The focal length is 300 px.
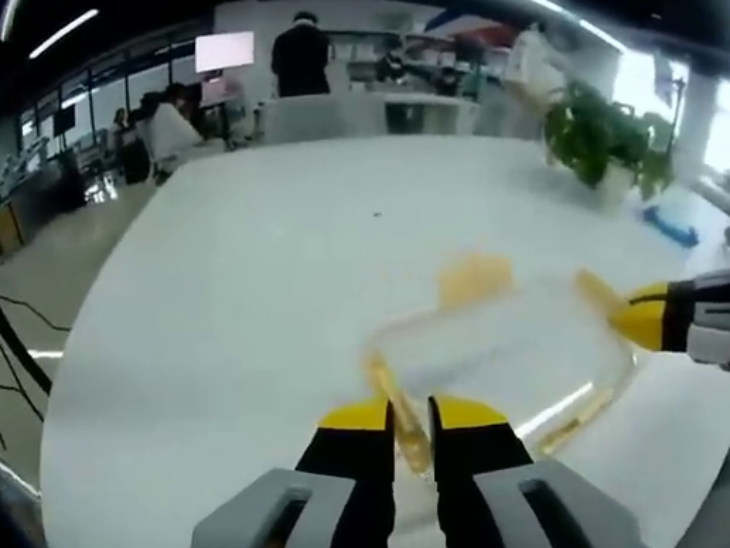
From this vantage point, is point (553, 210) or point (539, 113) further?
point (539, 113)

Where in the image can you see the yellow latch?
(409, 435)

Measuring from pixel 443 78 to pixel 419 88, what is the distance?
1.407 feet

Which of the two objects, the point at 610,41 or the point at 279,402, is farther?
the point at 610,41

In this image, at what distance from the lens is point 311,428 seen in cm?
21.8

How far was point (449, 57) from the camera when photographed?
371.3cm

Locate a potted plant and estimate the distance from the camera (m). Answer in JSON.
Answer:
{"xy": [601, 140], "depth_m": 0.436}

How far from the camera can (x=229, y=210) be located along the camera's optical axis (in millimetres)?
559

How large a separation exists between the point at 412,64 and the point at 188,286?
476.2cm

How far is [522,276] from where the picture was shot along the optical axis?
35.8 centimetres

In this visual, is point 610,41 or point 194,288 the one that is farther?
point 610,41

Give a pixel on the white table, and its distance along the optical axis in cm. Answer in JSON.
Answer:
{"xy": [259, 271], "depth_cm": 39.2}

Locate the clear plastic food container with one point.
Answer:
(507,357)

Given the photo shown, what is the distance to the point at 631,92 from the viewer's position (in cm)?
248.3

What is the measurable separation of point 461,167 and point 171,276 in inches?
28.13

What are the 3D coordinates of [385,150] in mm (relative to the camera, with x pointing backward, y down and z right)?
(-861, -374, 55)

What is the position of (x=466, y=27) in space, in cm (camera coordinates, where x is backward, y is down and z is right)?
(-328.9, -381.0, 141.2)

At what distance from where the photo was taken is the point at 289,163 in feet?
2.547

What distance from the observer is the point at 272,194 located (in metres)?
0.605

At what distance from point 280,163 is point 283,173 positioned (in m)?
0.094

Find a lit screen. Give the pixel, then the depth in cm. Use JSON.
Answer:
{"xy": [221, 53], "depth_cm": 193.9}

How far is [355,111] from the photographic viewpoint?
0.944 m
